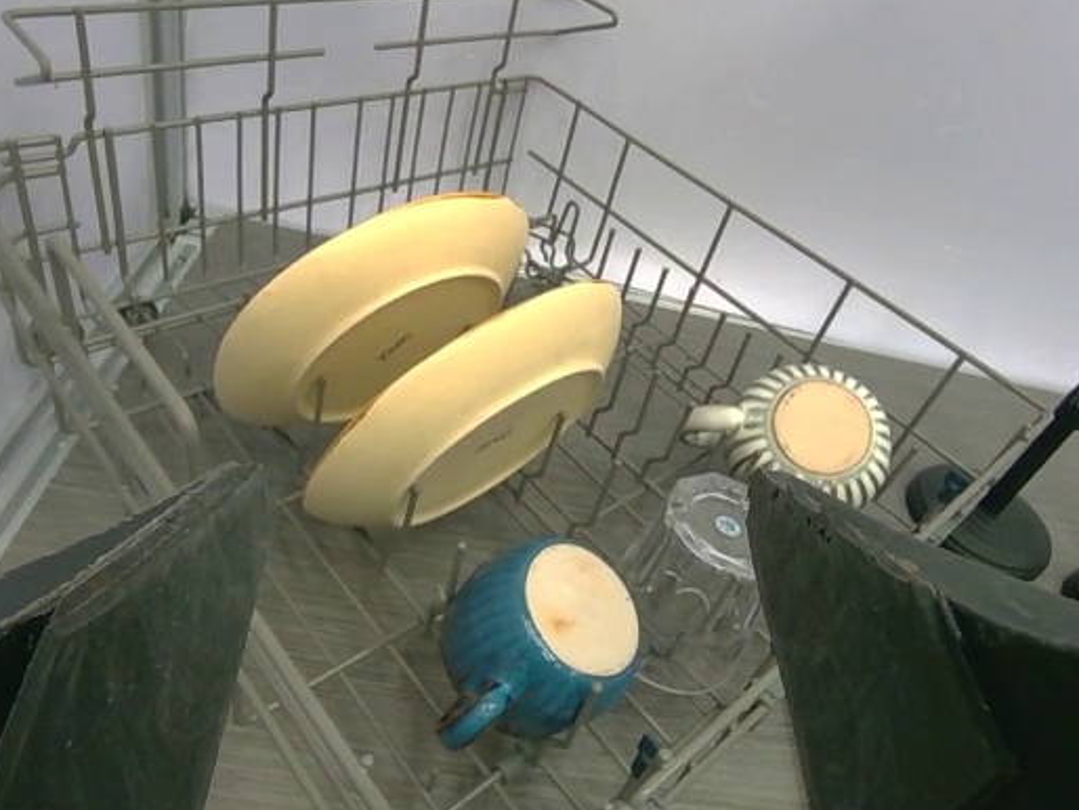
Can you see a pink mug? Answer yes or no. No
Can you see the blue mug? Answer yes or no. Yes
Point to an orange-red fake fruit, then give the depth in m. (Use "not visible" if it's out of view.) not visible
